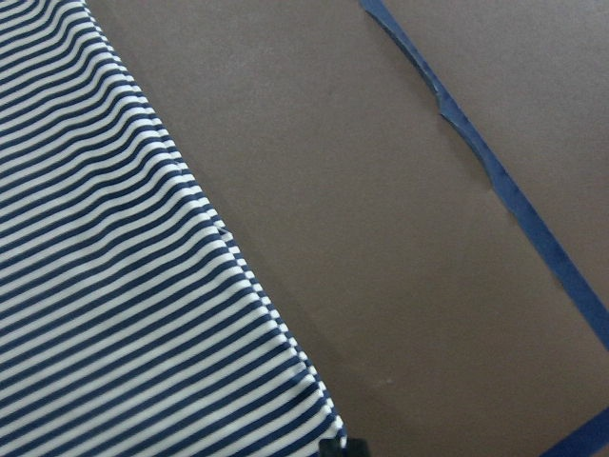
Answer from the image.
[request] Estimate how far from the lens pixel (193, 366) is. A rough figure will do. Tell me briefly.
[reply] 17 centimetres from the camera.
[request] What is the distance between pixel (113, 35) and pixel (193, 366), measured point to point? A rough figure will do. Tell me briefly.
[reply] 16 centimetres or so.
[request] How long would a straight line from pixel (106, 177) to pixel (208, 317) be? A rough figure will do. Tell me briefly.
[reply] About 8 centimetres.
